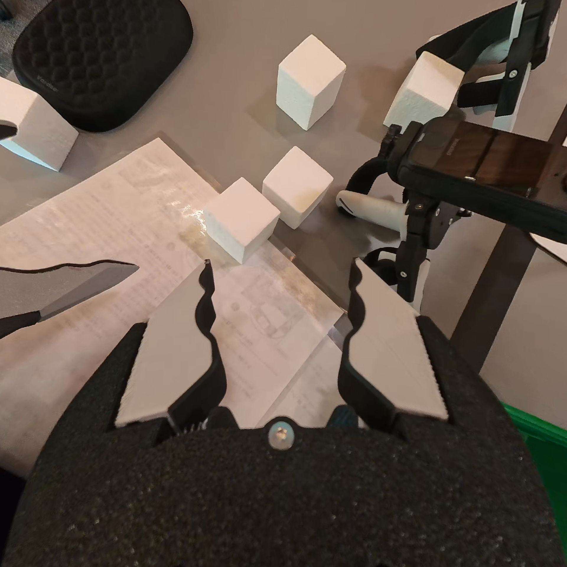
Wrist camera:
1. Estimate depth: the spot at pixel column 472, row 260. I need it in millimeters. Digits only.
285
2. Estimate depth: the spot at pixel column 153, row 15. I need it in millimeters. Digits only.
255
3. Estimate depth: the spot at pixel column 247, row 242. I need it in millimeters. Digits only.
209
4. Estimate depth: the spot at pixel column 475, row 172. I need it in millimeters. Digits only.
139
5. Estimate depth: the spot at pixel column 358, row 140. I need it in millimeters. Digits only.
285
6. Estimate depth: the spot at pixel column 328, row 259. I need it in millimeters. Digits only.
269
